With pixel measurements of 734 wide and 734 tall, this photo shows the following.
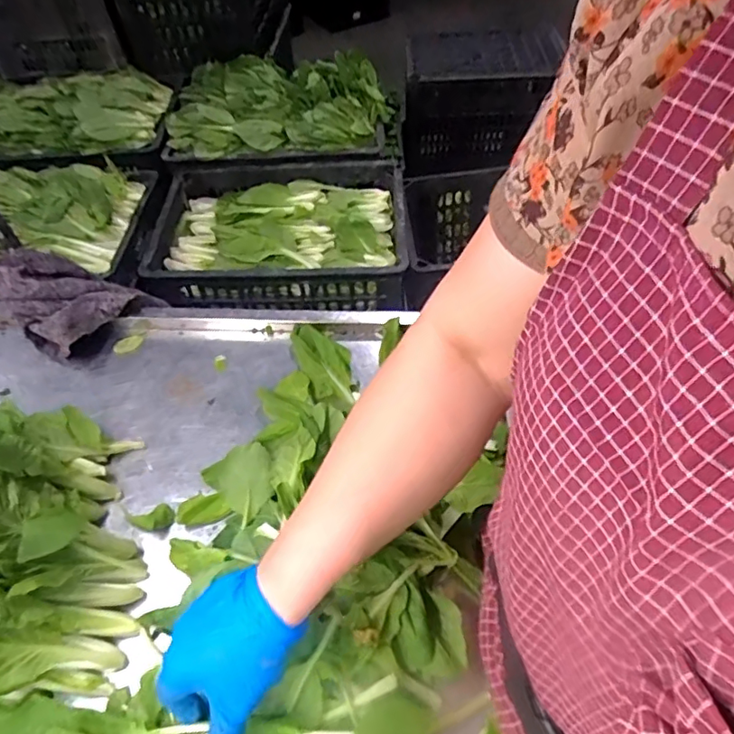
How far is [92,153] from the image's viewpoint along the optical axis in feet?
3.352

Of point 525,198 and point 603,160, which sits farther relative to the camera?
point 525,198

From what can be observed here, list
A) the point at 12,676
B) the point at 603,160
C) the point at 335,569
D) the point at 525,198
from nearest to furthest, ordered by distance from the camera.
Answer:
1. the point at 603,160
2. the point at 525,198
3. the point at 335,569
4. the point at 12,676

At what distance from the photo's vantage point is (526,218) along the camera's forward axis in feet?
0.912

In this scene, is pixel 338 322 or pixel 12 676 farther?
pixel 338 322

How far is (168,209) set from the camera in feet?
3.342

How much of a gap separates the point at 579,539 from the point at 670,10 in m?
0.184

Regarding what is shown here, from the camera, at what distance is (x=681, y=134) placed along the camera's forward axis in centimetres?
17.2

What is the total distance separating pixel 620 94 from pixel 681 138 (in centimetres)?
2.8

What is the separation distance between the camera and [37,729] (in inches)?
15.72

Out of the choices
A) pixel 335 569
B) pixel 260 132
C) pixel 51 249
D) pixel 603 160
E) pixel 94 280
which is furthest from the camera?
pixel 260 132

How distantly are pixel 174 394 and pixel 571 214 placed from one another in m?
0.517

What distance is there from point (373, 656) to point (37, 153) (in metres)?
1.059

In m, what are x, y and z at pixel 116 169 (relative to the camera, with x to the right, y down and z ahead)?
(-0.475, -0.374, 1.025)

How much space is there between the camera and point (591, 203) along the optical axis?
215 millimetres

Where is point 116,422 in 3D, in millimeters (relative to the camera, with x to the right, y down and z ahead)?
(-282, 62, 610)

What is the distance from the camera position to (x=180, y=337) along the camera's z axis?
0.677m

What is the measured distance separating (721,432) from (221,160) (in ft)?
3.503

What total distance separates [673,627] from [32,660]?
17.66 inches

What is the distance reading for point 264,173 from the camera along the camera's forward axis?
1080 millimetres

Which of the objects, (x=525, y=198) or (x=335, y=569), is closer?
(x=525, y=198)

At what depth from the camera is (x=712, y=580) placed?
0.170 m

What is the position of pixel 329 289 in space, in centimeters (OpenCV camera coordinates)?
(-6.6, -13.7, 96.2)
